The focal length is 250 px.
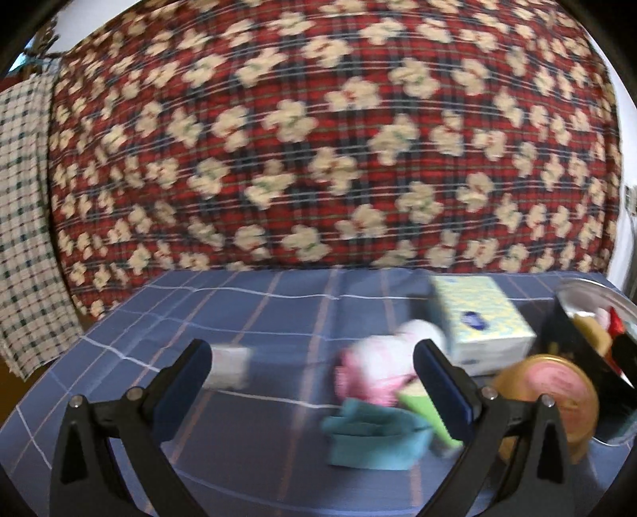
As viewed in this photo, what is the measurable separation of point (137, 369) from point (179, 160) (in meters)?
0.342

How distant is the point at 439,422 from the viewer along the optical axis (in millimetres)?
130

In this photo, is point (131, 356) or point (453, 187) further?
point (453, 187)

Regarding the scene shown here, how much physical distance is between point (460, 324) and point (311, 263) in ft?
0.936

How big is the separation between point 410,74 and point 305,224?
304 millimetres

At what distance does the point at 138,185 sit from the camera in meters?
0.385

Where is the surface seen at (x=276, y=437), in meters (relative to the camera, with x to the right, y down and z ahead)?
(-0.027, 0.128, 0.155)

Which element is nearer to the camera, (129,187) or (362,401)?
(362,401)

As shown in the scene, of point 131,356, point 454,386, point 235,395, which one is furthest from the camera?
point 131,356

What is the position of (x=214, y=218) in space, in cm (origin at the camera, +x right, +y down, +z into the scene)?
(-17.2, -9.5, 40.2)

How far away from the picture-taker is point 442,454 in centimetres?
12.3

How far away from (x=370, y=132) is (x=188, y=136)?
0.987ft

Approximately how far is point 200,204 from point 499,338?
46.4 cm

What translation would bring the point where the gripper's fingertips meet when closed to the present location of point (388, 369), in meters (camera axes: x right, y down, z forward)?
(0.060, 0.041, 0.041)

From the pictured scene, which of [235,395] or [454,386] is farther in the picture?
[235,395]

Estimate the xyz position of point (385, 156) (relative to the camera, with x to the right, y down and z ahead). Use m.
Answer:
(0.111, -0.173, 0.323)

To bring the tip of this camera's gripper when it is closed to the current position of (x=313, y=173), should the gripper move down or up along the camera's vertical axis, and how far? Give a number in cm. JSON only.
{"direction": "up", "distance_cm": 18.4}

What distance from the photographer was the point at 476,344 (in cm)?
17.0

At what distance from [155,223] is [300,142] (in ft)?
1.164

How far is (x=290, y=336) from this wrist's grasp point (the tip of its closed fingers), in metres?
0.148

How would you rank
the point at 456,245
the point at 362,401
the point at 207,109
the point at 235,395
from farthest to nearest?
the point at 456,245 > the point at 207,109 > the point at 235,395 > the point at 362,401

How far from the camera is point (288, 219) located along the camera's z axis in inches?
15.28

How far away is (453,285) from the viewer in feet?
0.819

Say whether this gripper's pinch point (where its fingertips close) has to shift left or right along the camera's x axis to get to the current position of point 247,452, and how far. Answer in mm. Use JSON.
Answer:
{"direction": "left", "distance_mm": 48}

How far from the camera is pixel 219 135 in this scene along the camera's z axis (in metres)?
0.329

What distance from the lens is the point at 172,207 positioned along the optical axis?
15.82 inches

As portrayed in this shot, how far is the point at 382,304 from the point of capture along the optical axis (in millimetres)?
322
